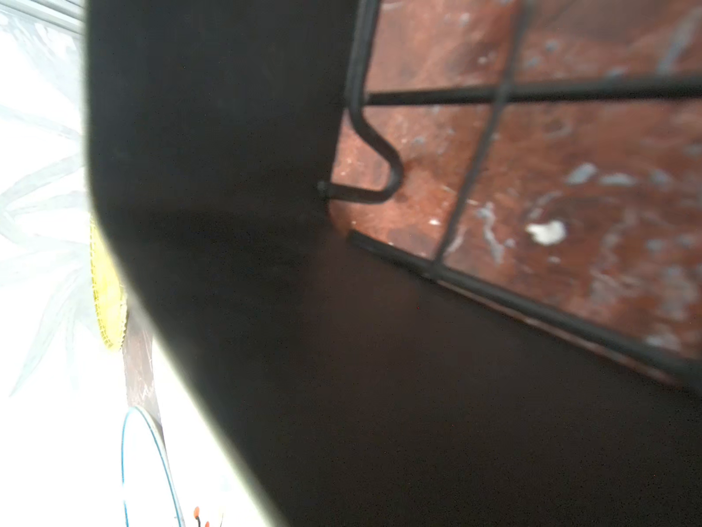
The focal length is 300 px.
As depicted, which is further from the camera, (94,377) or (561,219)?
(94,377)

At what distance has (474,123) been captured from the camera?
80 millimetres

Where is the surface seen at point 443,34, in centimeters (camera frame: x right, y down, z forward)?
(2.5, -5.9, 8.4)

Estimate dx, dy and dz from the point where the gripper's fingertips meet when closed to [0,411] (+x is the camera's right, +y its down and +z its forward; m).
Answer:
(-0.439, 0.125, 0.255)

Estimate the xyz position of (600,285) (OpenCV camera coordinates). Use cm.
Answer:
(5.2, 0.4, 6.5)

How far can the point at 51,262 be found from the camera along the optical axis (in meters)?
0.40

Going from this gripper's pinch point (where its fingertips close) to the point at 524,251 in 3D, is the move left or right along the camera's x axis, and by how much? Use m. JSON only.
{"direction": "right", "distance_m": 0.048}

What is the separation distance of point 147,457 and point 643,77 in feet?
1.30

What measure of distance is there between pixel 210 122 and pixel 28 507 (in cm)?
59.1

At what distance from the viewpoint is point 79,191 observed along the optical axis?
0.43 m

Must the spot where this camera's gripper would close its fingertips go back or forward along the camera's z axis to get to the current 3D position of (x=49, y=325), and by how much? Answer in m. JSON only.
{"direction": "forward", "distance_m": 0.298}

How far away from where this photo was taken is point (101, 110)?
39 millimetres

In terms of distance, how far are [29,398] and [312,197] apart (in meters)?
0.55

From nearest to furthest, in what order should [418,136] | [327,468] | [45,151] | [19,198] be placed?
[327,468] < [418,136] < [19,198] < [45,151]

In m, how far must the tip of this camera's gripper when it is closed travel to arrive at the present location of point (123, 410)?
0.52

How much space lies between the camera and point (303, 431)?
2.4cm

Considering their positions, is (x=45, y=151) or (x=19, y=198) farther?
(x=45, y=151)

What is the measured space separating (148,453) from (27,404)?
0.821ft

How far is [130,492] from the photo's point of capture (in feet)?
0.95

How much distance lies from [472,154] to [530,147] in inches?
0.52

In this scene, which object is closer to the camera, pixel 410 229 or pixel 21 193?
pixel 410 229

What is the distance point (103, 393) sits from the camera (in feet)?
1.40

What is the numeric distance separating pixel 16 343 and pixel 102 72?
539 millimetres

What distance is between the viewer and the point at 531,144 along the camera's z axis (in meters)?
0.07

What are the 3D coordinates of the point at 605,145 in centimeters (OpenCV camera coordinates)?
(5.1, -2.2, 6.3)

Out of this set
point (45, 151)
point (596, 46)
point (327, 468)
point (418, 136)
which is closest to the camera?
point (327, 468)

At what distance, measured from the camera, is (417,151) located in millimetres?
90
